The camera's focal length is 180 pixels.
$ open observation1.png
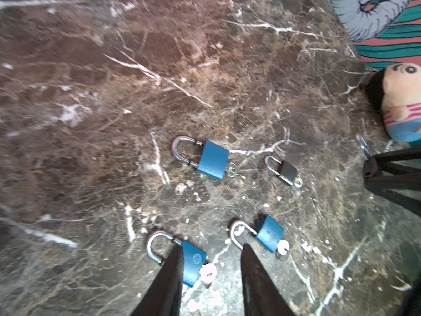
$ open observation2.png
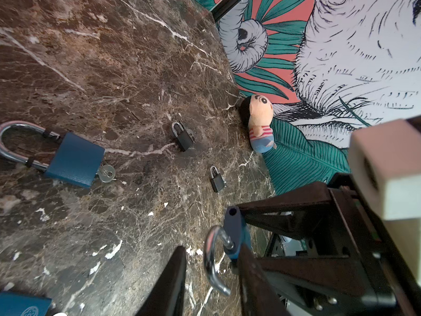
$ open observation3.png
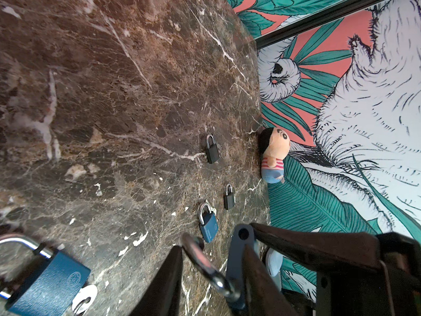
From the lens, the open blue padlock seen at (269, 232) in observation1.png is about 0.255 meters away.
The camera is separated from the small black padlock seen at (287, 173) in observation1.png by 0.296 meters.
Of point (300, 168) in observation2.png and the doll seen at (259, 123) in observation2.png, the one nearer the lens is the doll seen at (259, 123) in observation2.png.
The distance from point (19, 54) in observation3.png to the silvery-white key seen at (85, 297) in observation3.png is 0.195 meters.
